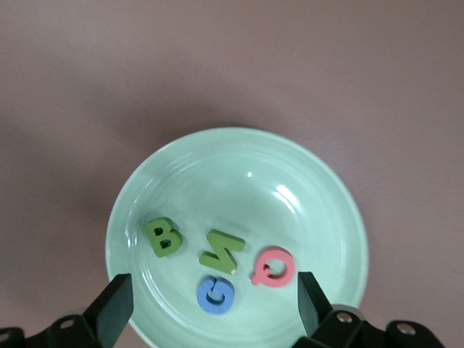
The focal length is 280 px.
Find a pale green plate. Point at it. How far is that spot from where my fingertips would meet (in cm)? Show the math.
Where the fingertips would meet: at (215, 277), depth ≈ 16.4 cm
Pale green plate: at (319, 210), depth ≈ 21.3 cm
Forward = object depth − fingertip depth = 21.3 − 16.4 = 4.9 cm
Right of the fingertips ≈ 7.6 cm
Down from the fingertips ≈ -3.3 cm
Distance = √(forward² + right² + down²) = √(4.9² + 7.6² + (-3.3)²) = 9.6 cm
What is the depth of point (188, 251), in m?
0.234
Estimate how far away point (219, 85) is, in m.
0.222
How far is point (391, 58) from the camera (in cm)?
21.0
